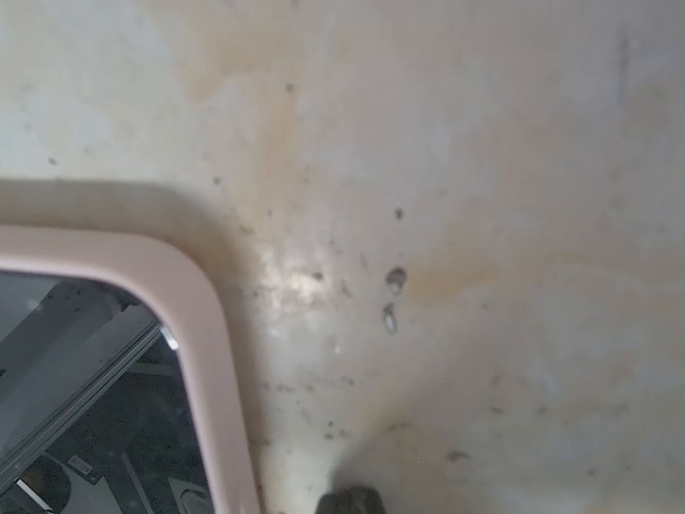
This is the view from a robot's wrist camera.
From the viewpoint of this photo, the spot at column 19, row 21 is 6.1 cm away.
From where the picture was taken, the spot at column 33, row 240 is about 7.3 cm away.
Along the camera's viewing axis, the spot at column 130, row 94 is 6.1 cm out.
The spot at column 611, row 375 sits 6.5 cm from the camera.
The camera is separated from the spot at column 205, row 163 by 6.2 cm.
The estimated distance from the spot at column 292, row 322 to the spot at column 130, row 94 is 4.0 cm.
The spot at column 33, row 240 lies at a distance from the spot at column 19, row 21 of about 3.1 cm.
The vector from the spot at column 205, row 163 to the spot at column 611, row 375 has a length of 6.6 cm.
